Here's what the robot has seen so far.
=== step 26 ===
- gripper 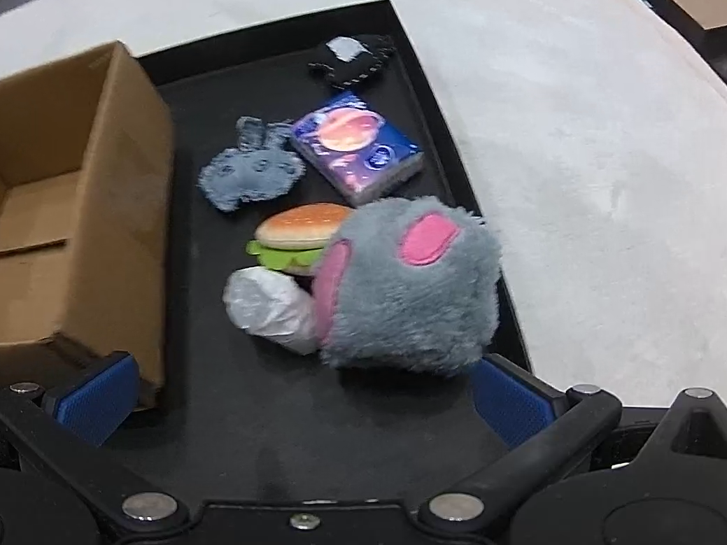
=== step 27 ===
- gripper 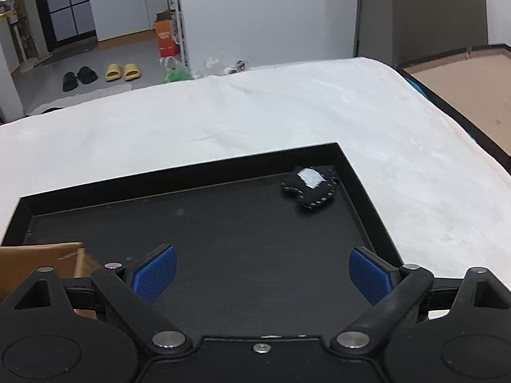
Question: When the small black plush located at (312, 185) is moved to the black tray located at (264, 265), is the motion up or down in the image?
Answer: down

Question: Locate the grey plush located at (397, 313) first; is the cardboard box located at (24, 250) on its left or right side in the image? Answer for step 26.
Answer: left

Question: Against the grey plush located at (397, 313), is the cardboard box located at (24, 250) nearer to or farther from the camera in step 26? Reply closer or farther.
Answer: farther

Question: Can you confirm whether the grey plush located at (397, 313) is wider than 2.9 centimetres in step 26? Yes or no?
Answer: yes

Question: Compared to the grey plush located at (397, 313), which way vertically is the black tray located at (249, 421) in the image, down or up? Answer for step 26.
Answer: down

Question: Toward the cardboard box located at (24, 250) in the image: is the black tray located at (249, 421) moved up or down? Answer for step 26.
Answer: up

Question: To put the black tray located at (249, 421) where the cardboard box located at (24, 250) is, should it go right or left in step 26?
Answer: left

